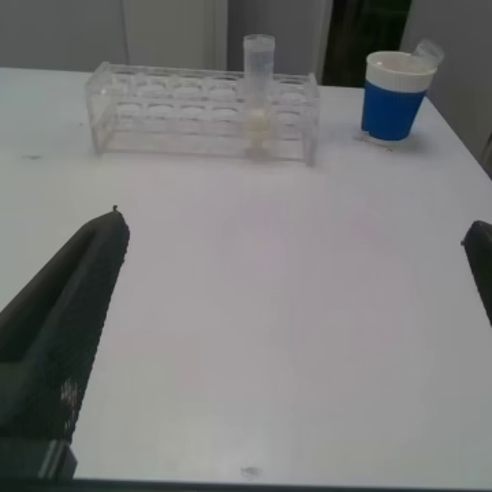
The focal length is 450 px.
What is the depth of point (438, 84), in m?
1.537
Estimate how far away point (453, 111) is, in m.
1.589
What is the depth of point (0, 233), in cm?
37.2
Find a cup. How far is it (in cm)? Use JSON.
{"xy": [401, 73], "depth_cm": 47.5}
